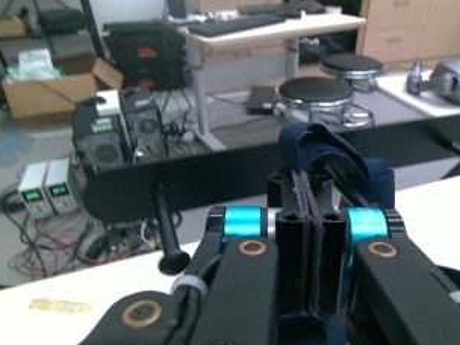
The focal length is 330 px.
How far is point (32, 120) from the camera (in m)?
2.076
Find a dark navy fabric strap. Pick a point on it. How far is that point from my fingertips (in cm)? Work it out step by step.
Where the fingertips would meet: at (292, 203), depth ≈ 11.4 cm
Dark navy fabric strap: at (310, 144), depth ≈ 11.4 cm
Ahead = object depth − fingertip depth = 11.4 − 11.4 = 0.0 cm
Right of the fingertips ≈ 0.6 cm
Down from the fingertips ≈ -2.0 cm
Total distance = √(ahead² + right² + down²) = √(0.0² + 0.6² + (-2.0)²) = 2.1 cm
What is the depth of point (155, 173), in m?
0.119
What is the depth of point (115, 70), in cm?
238.3
